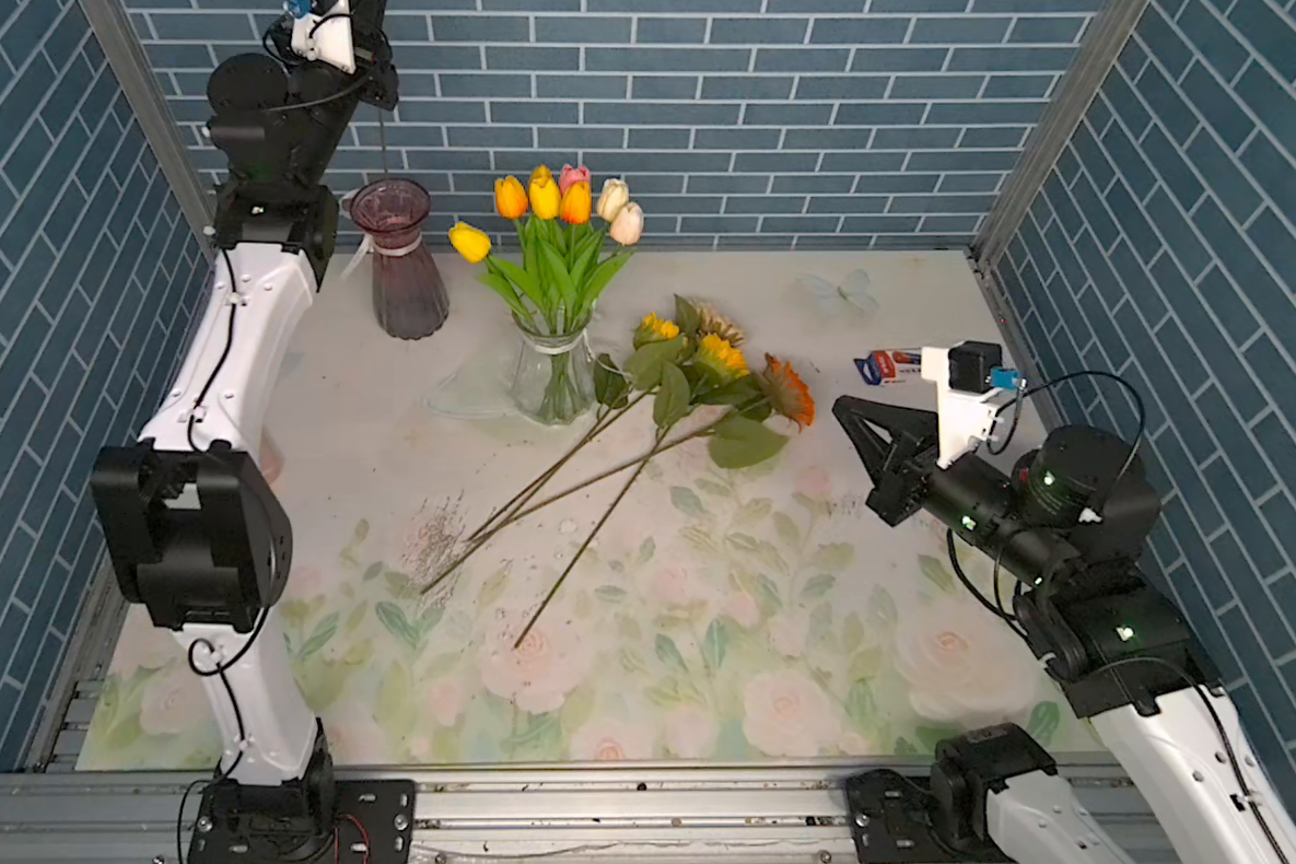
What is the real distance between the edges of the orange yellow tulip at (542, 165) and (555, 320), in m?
0.182
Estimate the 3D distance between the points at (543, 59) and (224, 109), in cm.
52.1
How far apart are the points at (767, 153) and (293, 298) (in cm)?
74.7
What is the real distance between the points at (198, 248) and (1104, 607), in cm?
119.6
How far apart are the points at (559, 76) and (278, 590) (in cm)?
72.0
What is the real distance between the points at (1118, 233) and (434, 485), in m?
0.891
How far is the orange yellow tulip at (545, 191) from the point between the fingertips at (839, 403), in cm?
37.3
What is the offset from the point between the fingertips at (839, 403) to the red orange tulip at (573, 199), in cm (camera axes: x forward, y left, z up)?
15.6, 22.7, 19.7
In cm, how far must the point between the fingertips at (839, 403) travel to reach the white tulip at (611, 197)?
32.9
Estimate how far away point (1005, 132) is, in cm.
111.6
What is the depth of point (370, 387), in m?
1.090
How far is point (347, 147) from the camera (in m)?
1.120
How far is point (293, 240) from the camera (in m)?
0.610
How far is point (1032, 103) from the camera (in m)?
1.070
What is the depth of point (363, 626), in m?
0.876
